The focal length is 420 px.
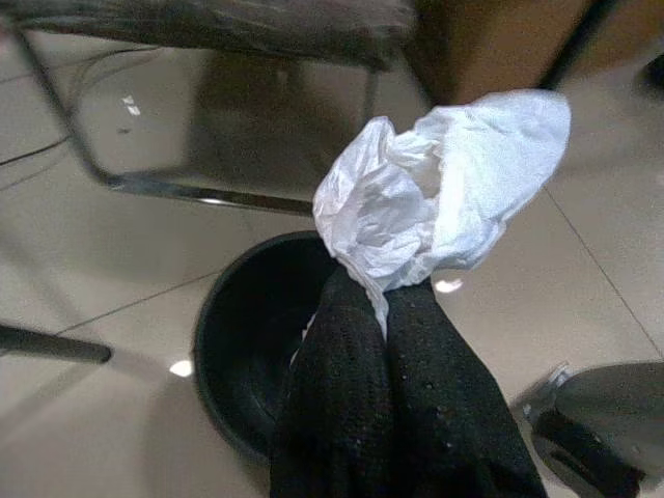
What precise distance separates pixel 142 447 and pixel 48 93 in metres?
0.493

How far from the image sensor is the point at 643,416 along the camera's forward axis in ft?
0.901

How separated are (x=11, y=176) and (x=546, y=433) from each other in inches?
34.76

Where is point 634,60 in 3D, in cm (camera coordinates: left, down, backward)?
(-64.0, -39.8, -89.7)

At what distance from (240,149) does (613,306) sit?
72.6 centimetres

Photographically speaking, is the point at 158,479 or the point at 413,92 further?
the point at 413,92

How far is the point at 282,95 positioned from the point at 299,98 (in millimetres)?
33

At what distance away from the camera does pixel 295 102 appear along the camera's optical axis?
836mm

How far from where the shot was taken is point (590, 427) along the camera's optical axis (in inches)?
12.60

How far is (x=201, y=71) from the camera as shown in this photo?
2.784ft

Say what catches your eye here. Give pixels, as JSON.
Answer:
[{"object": "crumpled white tissue", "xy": [441, 187]}]

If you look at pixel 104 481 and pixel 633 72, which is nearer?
pixel 104 481

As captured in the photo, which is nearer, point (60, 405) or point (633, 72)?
point (60, 405)

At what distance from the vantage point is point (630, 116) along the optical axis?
0.852m

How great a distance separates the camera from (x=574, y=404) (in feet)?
1.097

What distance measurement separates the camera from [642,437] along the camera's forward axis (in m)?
0.278

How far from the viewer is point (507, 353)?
2.235 feet

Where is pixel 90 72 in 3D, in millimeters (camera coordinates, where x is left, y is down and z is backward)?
(481, -345, -827)
